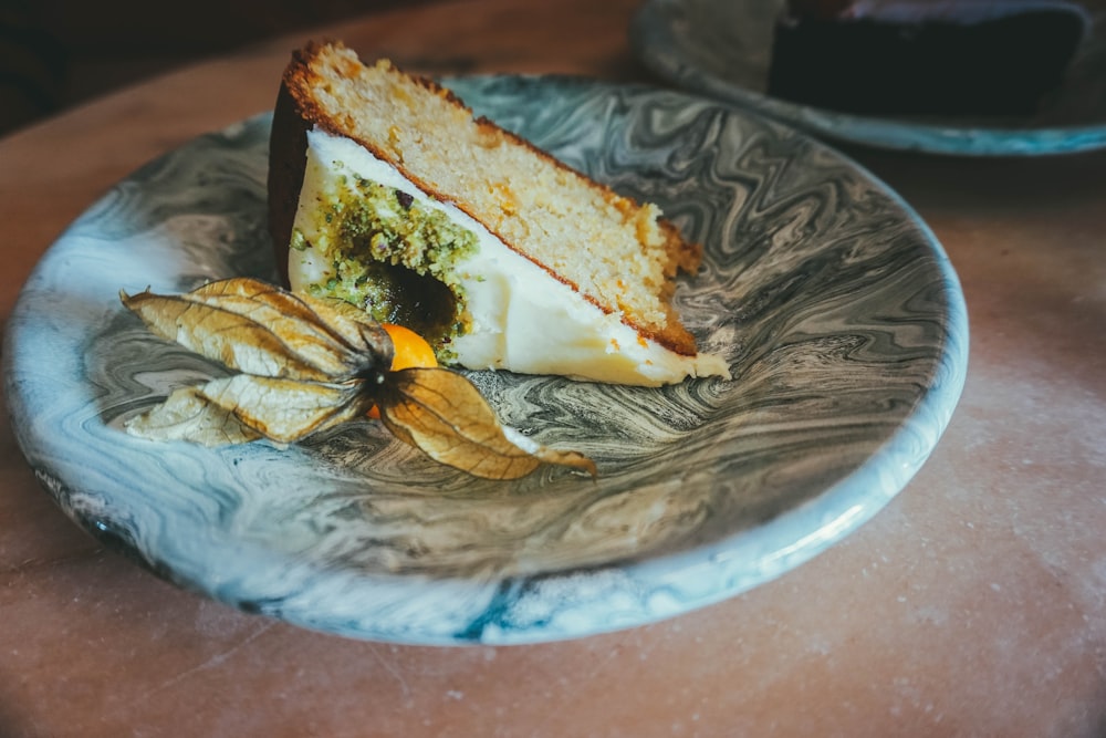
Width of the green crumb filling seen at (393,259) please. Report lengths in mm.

Approximately 24 millimeters

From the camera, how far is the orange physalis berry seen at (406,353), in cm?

Approximately 24.6 centimeters

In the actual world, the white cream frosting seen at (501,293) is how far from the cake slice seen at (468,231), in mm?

Approximately 14 millimeters

